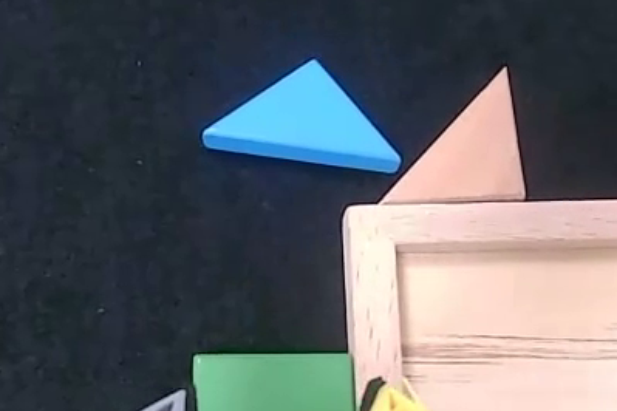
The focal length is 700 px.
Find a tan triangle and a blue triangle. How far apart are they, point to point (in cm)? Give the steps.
Tan triangle: at (472, 163), depth: about 16.2 cm
Blue triangle: at (303, 119), depth: about 16.4 cm
Gap in the image plane: about 4.0 cm
Depth gap = 16.4 - 16.2 = 0.2 cm
Distance = sqrt(gap in the image plane^2 + depth gap^2) = sqrt(4.0^2 + 0.2^2) = 4.0 cm
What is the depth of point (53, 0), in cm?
17.9
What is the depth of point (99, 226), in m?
0.167
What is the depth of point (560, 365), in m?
0.157
